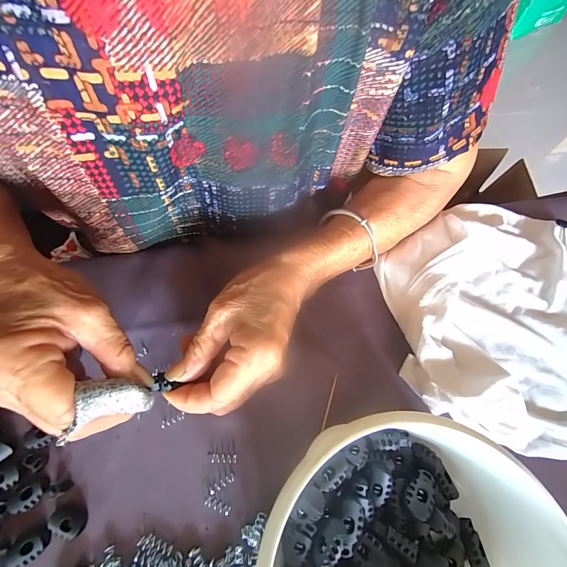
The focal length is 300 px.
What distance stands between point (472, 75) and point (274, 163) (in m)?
0.139

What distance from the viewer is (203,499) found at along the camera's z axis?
0.701ft

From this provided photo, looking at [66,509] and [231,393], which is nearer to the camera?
[231,393]

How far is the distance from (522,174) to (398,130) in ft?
1.902

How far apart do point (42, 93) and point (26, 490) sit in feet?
0.816

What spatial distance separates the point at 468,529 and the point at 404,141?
0.907 ft

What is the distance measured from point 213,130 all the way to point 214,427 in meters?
0.213

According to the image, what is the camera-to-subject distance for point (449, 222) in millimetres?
270

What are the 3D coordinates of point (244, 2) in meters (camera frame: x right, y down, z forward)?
(-0.019, -0.134, 0.143)

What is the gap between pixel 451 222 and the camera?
0.884 ft

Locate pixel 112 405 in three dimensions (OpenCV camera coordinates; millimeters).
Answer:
(-95, 68, 168)

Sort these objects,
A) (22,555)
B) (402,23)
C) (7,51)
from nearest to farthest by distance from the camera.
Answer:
(7,51), (402,23), (22,555)

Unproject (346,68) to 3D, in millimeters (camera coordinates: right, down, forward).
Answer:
(38, -130, 182)

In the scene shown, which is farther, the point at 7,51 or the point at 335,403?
the point at 335,403

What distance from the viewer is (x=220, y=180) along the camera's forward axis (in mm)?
229

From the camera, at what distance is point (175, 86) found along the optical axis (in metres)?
0.159

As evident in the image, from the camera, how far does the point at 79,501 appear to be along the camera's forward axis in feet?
0.694

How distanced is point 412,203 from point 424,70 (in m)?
0.095

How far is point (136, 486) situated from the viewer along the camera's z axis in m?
0.215

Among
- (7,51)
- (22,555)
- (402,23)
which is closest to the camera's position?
(7,51)

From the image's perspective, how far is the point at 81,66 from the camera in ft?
0.474

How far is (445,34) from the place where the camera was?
0.173 metres

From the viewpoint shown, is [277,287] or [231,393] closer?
[231,393]
